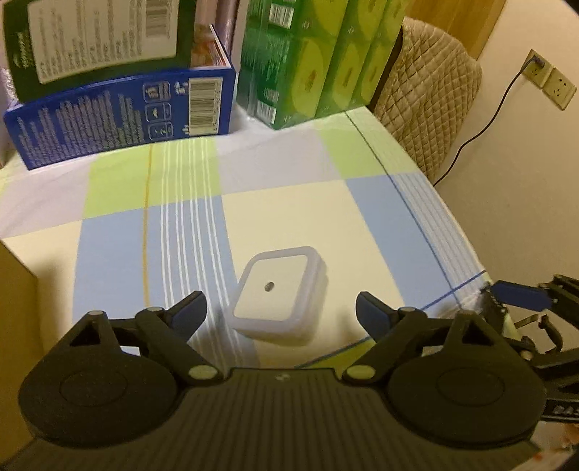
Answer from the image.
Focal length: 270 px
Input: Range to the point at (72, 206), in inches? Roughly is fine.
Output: 8
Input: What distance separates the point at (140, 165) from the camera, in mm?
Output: 260
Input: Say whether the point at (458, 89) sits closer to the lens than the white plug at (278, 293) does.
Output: No
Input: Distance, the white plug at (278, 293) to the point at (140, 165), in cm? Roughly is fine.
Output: 21
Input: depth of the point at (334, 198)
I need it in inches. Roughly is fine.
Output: 11
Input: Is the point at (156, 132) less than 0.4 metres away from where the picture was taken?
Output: Yes
